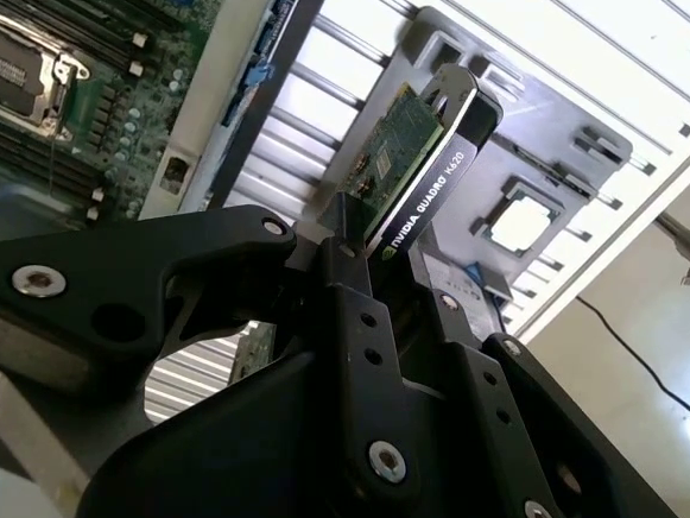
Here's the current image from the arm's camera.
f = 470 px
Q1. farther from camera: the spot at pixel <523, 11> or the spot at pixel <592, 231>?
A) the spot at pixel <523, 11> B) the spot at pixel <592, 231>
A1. B

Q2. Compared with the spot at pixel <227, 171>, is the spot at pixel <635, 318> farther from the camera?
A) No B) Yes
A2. B

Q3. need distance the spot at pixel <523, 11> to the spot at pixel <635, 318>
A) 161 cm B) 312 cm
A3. A

